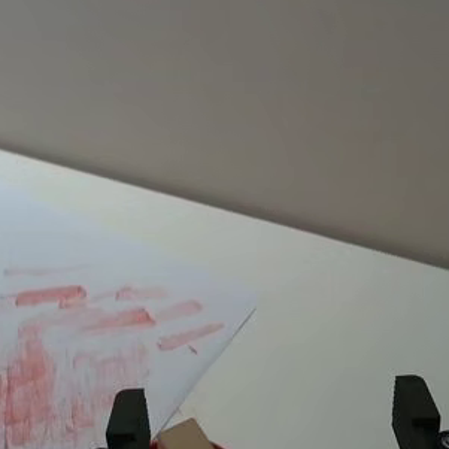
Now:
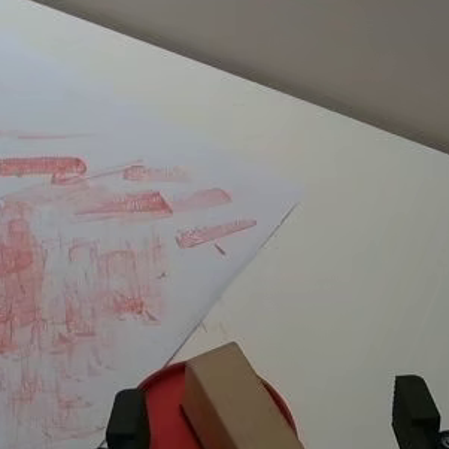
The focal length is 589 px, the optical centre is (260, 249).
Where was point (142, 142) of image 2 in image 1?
[130, 268]
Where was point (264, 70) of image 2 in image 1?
[230, 199]
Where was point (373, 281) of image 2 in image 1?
[319, 364]
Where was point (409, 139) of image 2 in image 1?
[354, 243]
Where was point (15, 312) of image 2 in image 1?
[32, 412]
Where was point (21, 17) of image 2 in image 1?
[33, 176]
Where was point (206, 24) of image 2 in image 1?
[180, 168]
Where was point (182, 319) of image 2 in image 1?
[163, 408]
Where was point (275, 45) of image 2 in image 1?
[236, 179]
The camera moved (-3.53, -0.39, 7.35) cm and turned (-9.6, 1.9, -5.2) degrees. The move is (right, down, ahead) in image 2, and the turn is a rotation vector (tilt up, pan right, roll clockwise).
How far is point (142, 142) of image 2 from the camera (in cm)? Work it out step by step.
Match in image 1: (130, 268)
Lens distortion: small
Without the rotation = (130, 268) rotated by (9.6, -1.9, 5.2) degrees = (111, 156)
Disparity in x = 111 - 142 = -31 px
Pixels from centre = 111 - 260 = -149 px
Depth = (focal length * move right - pixels from centre * move ahead) / disparity = (589 * (-3.53) - (-149) * 7.35) / (-31) = (-2079.17 - (-1095.15)) / (-31) = -984.02 / (-31) = 31.7 cm
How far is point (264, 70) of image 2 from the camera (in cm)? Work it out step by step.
Match in image 1: (230, 199)
Lens distortion: small
Without the rotation = (230, 199) rotated by (9.6, -1.9, 5.2) degrees = (219, 94)
Disparity in x = 219 - 264 = -45 px
Pixels from centre = 219 - 260 = -41 px
Depth = (focal length * move right - pixels from centre * move ahead) / disparity = (589 * (-3.53) - (-41) * 7.35) / (-45) = (-2079.17 - (-301.35)) / (-45) = -1777.82 / (-45) = 39.5 cm
